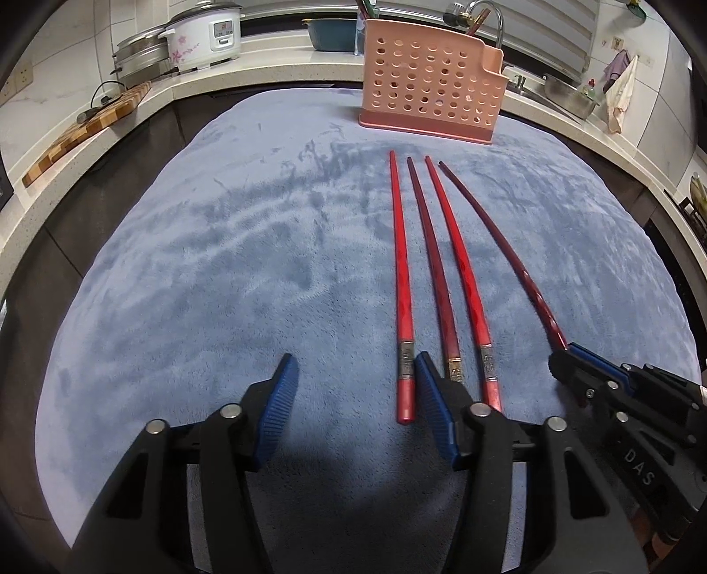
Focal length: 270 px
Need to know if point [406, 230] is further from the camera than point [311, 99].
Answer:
nope
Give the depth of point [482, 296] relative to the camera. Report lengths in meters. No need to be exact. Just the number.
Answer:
0.15
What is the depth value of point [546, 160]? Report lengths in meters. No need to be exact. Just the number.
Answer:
0.29
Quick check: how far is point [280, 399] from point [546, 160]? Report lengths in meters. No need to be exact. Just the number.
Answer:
0.43
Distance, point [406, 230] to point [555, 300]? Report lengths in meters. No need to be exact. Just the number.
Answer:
0.12
